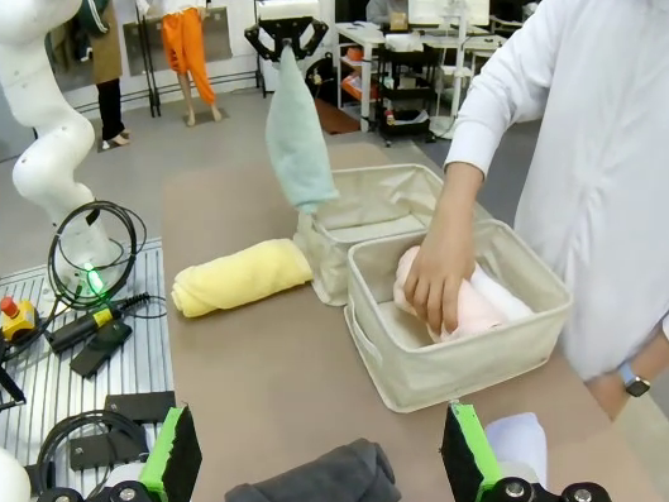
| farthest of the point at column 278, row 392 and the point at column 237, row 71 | the point at column 237, row 71 |
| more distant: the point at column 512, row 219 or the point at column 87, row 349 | the point at column 512, row 219 |
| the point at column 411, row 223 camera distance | 0.949 m |
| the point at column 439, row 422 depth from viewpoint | 0.588 m |
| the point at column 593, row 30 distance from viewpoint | 0.512 m |
